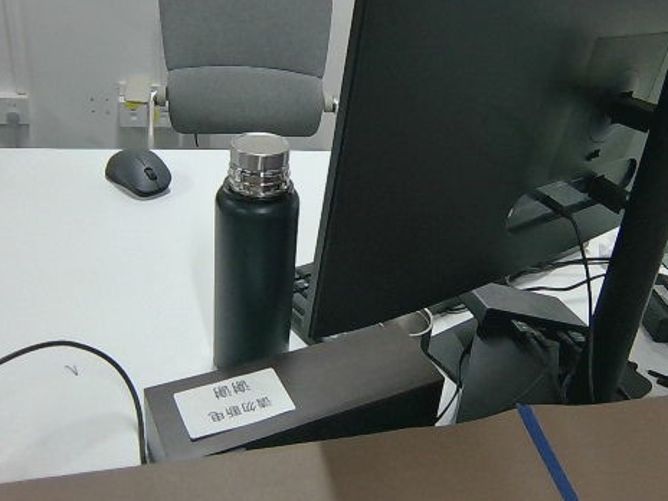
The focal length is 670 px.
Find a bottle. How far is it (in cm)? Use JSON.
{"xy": [256, 197], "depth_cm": 53.8}
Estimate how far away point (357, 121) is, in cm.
38.7
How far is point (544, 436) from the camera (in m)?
0.459
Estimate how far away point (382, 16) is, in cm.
35.9
